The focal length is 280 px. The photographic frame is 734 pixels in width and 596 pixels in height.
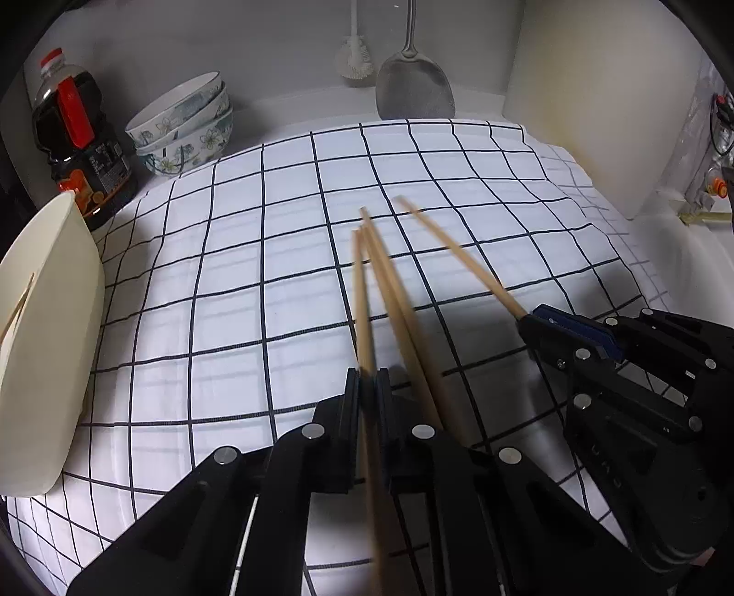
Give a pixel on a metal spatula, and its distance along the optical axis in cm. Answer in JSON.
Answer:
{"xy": [413, 87], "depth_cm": 22.5}

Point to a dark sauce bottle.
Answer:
[78,138]

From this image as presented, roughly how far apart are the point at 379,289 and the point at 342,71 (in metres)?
0.30

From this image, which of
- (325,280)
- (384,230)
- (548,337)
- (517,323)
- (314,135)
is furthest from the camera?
(314,135)

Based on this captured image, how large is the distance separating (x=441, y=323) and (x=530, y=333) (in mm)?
49

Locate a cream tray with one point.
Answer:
[46, 330]

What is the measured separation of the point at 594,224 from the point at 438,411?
23.3 centimetres

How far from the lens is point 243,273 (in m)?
0.17

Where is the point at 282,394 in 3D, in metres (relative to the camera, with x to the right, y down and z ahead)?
(-0.040, 0.042, 0.126)

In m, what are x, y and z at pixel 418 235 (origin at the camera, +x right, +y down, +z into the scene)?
(0.034, -0.047, 0.181)

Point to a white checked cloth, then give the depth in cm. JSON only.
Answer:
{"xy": [239, 284], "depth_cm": 16.1}

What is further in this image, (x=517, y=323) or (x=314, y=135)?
(x=314, y=135)

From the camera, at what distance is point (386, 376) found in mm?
110

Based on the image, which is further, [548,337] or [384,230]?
[384,230]

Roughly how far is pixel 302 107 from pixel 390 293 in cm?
30.1

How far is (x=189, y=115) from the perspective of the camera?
6.82 inches

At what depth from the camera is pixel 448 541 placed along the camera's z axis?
40mm

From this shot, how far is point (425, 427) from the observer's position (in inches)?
3.11

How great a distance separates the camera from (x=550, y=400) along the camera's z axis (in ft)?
0.40

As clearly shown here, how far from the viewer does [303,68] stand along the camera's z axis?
0.25 metres

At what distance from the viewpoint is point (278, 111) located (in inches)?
11.24
